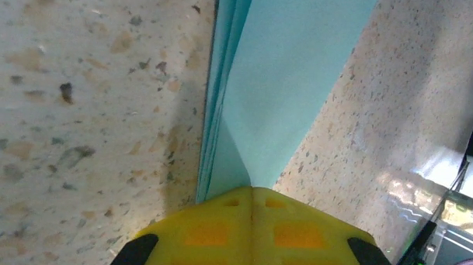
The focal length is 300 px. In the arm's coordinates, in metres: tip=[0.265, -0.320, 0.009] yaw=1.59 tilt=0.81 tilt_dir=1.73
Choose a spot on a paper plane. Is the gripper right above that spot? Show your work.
Paper plane: at (294, 48)
Where the gripper would land: (246, 201)
Offset right in the picture ≈ 0.019 m
Offset up in the picture ≈ 0.046 m
Picture right, in the arm's axes = (cos(yaw), sin(yaw)) = (cos(1.59), sin(1.59)) = (-0.019, 1.000)
Picture up, in the arm's axes = (-sin(yaw), cos(yaw)) = (-1.000, -0.019)
Move = offset right × picture right + offset up × picture up = 0.019 × (-0.019, 1.000) + 0.046 × (-1.000, -0.019) = (-0.046, 0.018) m
Target = tip + move = (0.265, -0.320) + (-0.046, 0.018) = (0.219, -0.302) m
Length of the move = √((-0.046)² + 0.018²) = 0.049 m
Lined up (within 0.02 m)? 0.049 ≥ 0.02, so no
